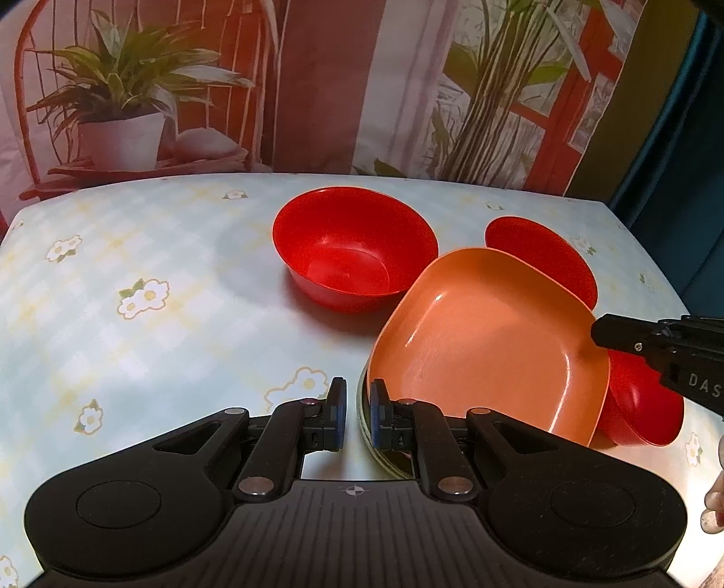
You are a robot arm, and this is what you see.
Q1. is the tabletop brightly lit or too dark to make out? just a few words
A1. brightly lit

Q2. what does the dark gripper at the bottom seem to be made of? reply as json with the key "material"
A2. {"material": "plastic"}

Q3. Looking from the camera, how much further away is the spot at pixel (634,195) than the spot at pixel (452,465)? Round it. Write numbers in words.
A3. forty-eight centimetres

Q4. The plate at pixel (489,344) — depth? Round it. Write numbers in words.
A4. twenty centimetres

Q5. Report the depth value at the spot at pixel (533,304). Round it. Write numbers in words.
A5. twenty centimetres

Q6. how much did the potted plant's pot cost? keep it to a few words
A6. can't tell from a photo

